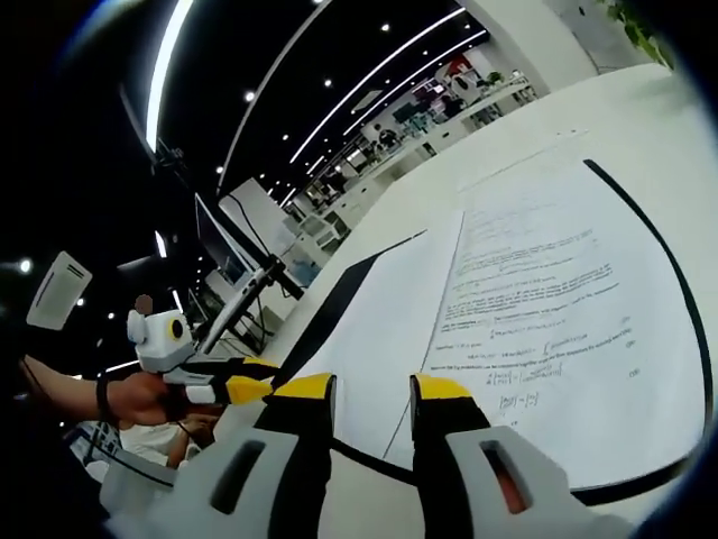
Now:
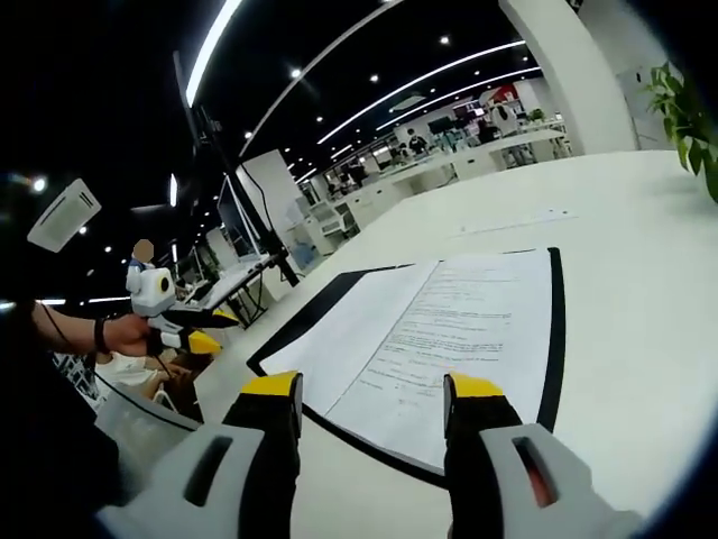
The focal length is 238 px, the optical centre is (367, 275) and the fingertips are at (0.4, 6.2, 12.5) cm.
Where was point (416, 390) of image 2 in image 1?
[523, 374]
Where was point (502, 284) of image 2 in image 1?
[554, 206]
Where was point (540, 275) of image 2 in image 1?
[590, 185]
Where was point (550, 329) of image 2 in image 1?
[648, 229]
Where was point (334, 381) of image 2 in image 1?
[384, 393]
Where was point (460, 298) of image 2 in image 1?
[516, 234]
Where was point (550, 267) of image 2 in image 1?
[597, 176]
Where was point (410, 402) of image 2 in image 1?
[522, 398]
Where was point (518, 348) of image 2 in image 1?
[628, 263]
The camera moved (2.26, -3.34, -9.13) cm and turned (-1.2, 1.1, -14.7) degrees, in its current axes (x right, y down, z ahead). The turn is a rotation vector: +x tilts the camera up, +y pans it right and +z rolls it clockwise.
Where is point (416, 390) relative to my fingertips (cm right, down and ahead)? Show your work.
In image 1: (523, 374)
Lens distortion: too large to triangulate
Depth: about 19.3 cm
Right of the camera: about 4.4 cm
Down from the camera: about 10.3 cm
From the fingertips = (right, down, depth) - fingertips = (4.4, 10.3, 19.3) - (0.4, 6.2, 12.5) = (4.0, 4.1, 6.8) cm
Is that point where the fingertips would close? no
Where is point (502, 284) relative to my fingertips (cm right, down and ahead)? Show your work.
In image 1: (554, 206)
Lens distortion: too large to triangulate
Depth: about 25.9 cm
Right of the camera: about 16.5 cm
Down from the camera: about 1.2 cm
From the fingertips = (right, down, depth) - fingertips = (16.5, 1.2, 25.9) - (0.4, 6.2, 12.5) = (16.1, -5.0, 13.4) cm
Is that point where the fingertips would close? no
